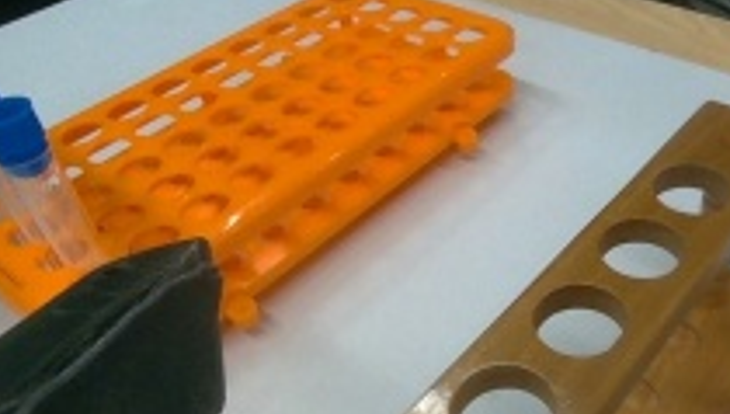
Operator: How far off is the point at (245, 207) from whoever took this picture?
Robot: 29.4 cm
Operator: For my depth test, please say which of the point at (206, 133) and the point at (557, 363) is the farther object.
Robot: the point at (206, 133)
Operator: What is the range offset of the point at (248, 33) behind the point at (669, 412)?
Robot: 18.1 cm
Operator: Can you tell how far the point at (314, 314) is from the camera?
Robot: 31.1 cm
